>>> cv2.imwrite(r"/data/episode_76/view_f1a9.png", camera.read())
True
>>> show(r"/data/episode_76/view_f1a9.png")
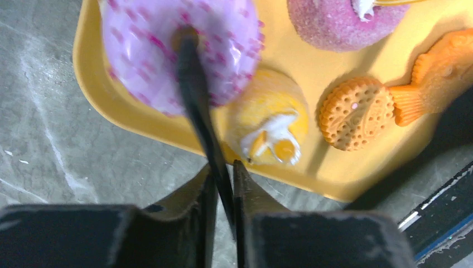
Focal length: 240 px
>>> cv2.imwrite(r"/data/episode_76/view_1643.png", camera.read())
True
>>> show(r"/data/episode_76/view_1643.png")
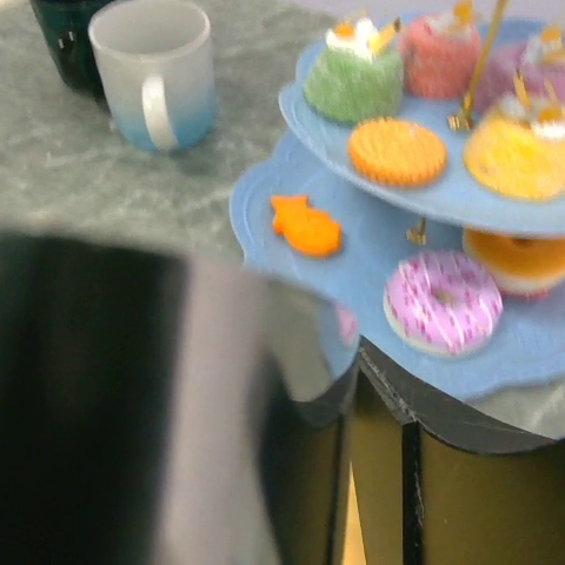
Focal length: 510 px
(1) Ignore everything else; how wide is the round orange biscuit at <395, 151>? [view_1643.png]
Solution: 0.048 m
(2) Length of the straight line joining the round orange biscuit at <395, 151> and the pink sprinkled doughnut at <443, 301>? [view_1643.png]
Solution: 0.098 m
